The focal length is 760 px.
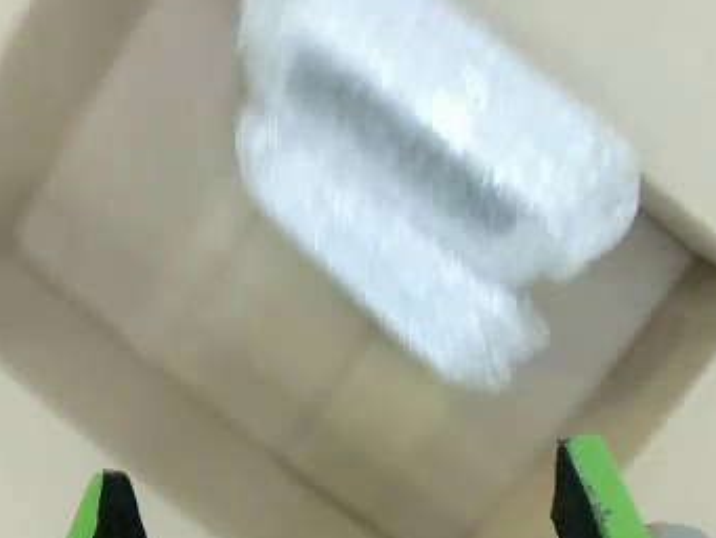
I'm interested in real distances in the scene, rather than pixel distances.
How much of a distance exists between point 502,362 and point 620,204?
10.1cm

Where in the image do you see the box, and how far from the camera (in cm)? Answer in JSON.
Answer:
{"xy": [257, 379], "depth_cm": 45.2}

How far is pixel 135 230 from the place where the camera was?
1.457ft

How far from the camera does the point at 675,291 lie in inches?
16.03

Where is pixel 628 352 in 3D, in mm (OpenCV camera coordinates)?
(156, 48, 418)

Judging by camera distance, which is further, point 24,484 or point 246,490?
point 246,490

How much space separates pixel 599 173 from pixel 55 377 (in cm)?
28.8

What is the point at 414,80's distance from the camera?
0.28m

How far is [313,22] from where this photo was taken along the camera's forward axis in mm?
278

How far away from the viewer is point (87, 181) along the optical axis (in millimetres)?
442

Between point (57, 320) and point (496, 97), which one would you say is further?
point (57, 320)

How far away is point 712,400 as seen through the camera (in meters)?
0.32

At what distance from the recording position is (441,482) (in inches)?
17.68

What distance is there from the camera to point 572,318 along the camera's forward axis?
423 millimetres

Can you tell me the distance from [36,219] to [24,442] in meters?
0.16

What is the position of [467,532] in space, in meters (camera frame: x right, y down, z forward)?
(0.070, 0.164, 0.453)

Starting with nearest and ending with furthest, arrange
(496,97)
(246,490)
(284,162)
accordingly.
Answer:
(496,97) < (284,162) < (246,490)

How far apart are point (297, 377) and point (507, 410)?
0.413ft
